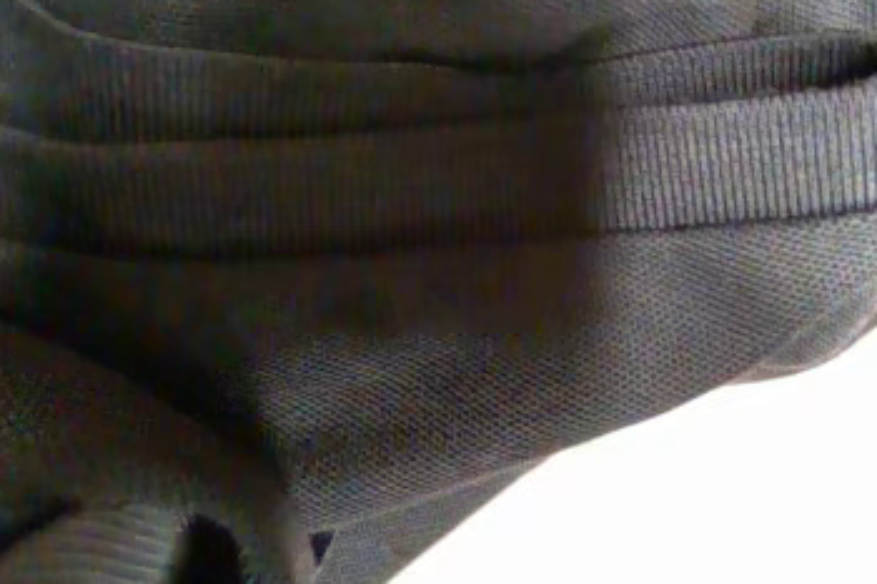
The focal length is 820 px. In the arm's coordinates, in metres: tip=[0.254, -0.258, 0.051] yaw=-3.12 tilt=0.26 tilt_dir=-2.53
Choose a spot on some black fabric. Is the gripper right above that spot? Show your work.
Black fabric: at (362, 124)
Going straight down, the gripper lands at: (515, 467)
Offset right in the picture ≈ -0.016 m
Offset up in the picture ≈ 0.043 m
Picture right, in the arm's axes = (cos(yaw), sin(yaw)) = (cos(-3.12), sin(-3.12)) = (-1.000, -0.022)
Picture up, in the arm's axes = (-sin(yaw), cos(yaw)) = (0.022, -1.000)
Move = offset right * picture right + offset up * picture up = -0.016 * (-1.000, -0.022) + 0.043 * (0.022, -1.000) = (0.017, -0.043) m
Target = tip + move = (0.254, -0.258) + (0.017, -0.043) = (0.271, -0.301) m
Distance to move = sqrt(0.017^2 + (-0.043)^2) = 0.046 m
Lined up (within 0.02 m)? 0.046 >= 0.02, so no
